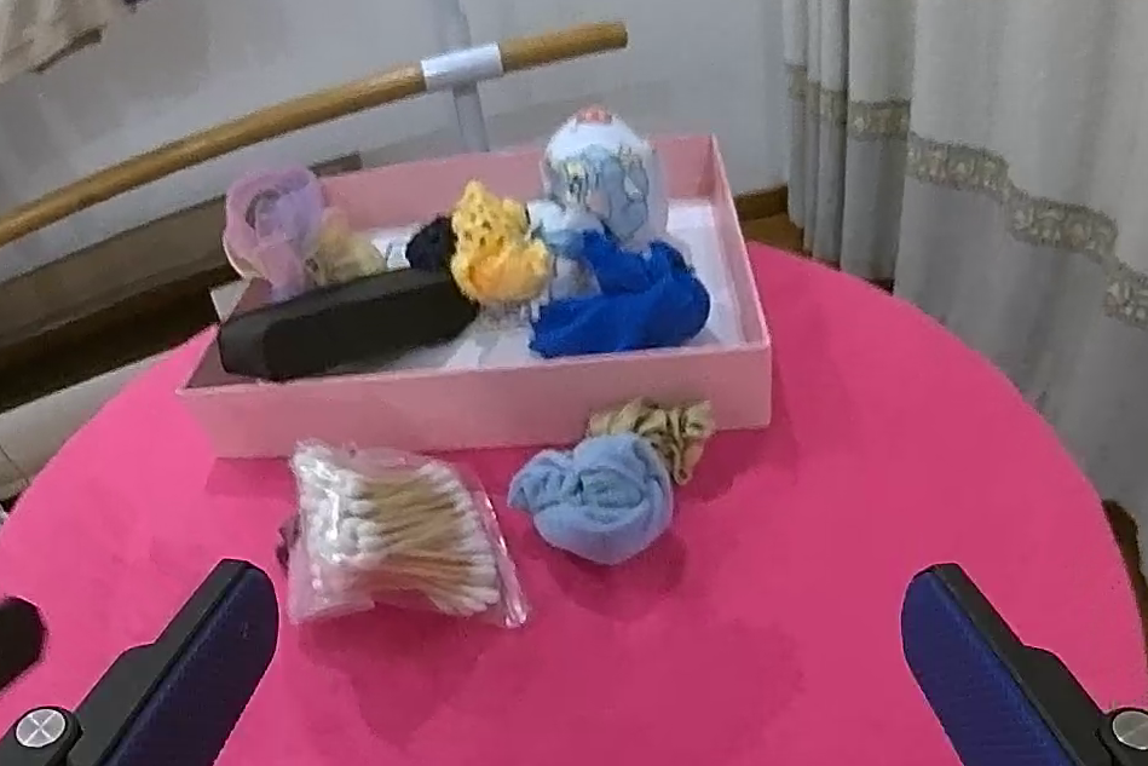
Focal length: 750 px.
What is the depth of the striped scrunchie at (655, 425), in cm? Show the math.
Actual size ≈ 3.9 cm
Opposite edges: (621, 406), (703, 450)
Size in the image = √((703 − 621)² + (450 − 406)²) = 93 px
Depth = focal length × actual size / size in the image = 750 × 3.9 / 93 = 31.5 cm
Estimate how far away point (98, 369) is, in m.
1.219
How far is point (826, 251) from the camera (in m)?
1.608
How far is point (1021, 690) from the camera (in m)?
0.073
